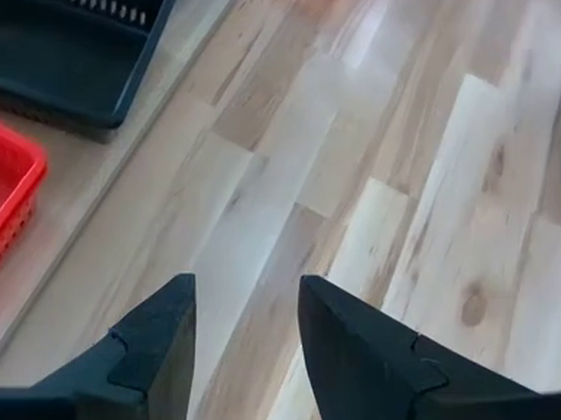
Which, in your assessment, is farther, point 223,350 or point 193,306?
point 223,350

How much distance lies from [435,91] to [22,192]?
14.20 inches

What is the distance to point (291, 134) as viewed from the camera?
0.383m

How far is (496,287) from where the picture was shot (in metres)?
0.386

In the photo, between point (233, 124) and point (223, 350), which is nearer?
point (223, 350)

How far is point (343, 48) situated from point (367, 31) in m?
0.035

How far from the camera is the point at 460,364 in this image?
70 mm

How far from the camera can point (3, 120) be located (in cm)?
27.3

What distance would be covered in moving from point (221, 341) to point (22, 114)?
7.71 inches

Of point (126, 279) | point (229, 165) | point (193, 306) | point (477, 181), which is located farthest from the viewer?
point (477, 181)

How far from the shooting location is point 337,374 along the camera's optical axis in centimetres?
8.4

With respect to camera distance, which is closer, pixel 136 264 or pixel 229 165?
pixel 136 264

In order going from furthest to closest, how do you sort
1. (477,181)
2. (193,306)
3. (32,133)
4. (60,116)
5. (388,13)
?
(388,13)
(477,181)
(32,133)
(60,116)
(193,306)

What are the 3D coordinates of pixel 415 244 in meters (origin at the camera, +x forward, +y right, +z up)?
(0.379, 0.102, -0.027)

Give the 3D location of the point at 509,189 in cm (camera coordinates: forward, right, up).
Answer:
(42.2, 18.9, 1.7)

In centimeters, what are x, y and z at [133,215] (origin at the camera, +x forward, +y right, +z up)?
(32.5, -10.5, -0.4)

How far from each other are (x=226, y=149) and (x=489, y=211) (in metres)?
0.221

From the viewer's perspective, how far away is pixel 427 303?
36.4 cm

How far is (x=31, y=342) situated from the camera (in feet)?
0.913

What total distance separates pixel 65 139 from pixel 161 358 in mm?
258

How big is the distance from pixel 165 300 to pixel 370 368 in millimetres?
38

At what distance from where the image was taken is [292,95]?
0.396 meters

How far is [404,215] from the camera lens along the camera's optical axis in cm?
38.5
